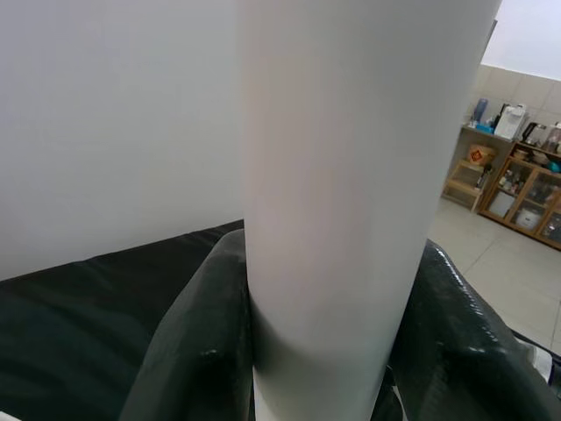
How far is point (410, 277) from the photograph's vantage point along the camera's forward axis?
0.063 m

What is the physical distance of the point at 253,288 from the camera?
0.065 m

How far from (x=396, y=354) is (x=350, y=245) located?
0.032 meters

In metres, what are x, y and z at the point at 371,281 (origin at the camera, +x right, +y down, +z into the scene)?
(0.014, 0.011, 0.058)

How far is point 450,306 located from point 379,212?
2.1cm

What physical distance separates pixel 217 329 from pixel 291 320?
0.013m

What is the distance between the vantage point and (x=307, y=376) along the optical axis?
0.068 m

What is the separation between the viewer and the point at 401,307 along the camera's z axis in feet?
0.212

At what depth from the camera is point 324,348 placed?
0.064 metres

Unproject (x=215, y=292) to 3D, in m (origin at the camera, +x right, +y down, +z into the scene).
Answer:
(-0.012, 0.014, 0.061)

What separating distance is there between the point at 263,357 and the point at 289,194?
3.6 centimetres

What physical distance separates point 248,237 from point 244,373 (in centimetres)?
2.3

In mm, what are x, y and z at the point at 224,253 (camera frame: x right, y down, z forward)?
(-12, 9, 71)

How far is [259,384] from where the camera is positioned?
0.078 meters

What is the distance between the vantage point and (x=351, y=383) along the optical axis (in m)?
0.070

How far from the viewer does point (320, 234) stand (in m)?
0.054

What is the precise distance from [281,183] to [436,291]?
33 mm

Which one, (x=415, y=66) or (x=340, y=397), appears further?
(x=340, y=397)

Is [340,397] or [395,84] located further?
[340,397]

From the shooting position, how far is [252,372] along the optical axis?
75 mm
